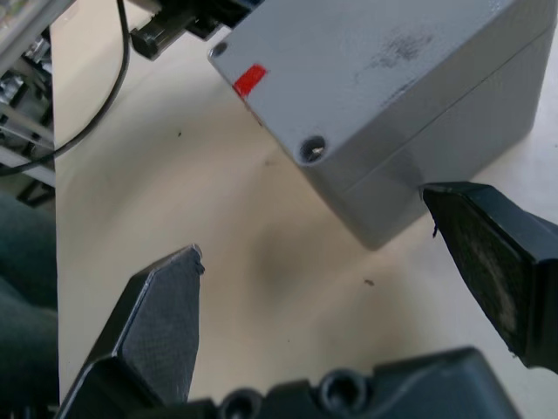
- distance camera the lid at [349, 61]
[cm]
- 9.3 cm.
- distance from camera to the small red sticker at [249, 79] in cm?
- 11.0 cm.
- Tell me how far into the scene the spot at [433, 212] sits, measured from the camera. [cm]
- 9.2 cm.
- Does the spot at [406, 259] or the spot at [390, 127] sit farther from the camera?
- The spot at [406, 259].
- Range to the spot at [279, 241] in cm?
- 15.7 cm.
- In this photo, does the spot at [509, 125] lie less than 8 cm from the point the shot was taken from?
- Nope.
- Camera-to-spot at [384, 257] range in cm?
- 13.3 cm.
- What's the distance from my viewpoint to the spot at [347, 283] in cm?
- 13.5 cm.
